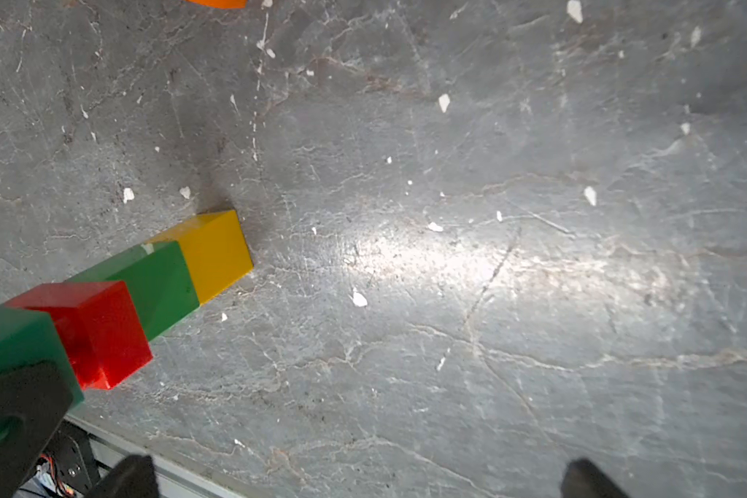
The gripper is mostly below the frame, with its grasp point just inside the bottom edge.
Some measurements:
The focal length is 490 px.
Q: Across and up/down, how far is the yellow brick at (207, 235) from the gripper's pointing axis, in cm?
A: 7.8 centimeters to the left, 3.2 centimeters down
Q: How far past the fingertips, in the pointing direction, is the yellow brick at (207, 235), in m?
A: 0.144 meters
